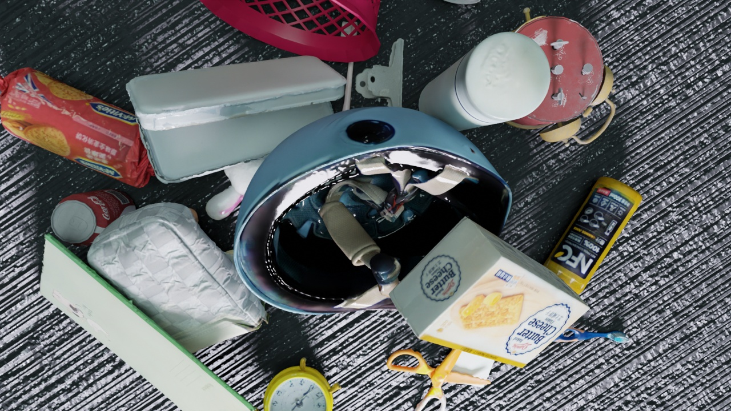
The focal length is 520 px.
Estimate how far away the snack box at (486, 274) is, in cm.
51.8
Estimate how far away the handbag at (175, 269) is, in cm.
54.9
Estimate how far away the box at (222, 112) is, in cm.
55.3
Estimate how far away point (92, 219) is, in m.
0.53
